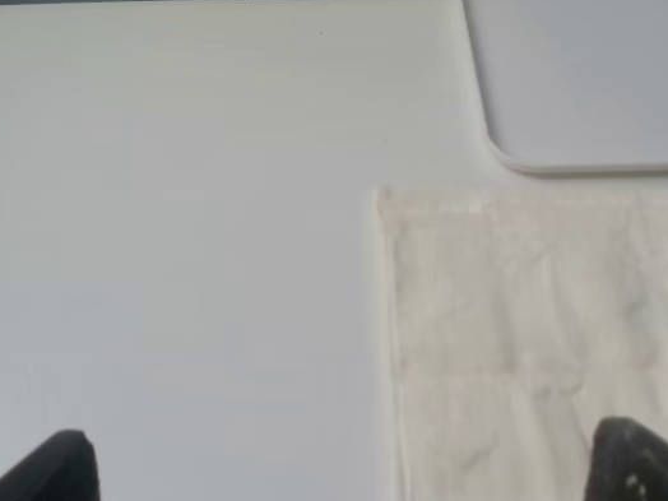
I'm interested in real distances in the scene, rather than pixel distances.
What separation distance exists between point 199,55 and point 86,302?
243mm

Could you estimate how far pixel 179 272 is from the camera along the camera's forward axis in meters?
0.469

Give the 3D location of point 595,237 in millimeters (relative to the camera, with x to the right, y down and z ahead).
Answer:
(163, -8, 493)

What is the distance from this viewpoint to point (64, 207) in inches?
19.75

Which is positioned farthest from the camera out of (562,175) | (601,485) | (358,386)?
(562,175)

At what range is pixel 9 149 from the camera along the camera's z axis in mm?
535

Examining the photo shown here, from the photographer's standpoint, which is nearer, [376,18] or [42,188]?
[42,188]

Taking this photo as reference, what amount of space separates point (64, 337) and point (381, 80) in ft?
0.988

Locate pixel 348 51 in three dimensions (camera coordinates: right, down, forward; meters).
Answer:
(0.011, -0.156, 0.614)

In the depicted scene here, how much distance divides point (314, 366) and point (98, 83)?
0.296 m

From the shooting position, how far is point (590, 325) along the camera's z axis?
1.476ft

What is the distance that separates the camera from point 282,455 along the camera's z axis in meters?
0.395

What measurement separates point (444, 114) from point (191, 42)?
210 mm

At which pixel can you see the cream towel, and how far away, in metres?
(536, 363), 0.433 metres

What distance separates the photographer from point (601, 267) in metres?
0.478

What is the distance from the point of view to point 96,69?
59.4 centimetres

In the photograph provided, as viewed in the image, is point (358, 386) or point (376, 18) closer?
point (358, 386)

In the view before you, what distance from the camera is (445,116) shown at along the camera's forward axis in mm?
566
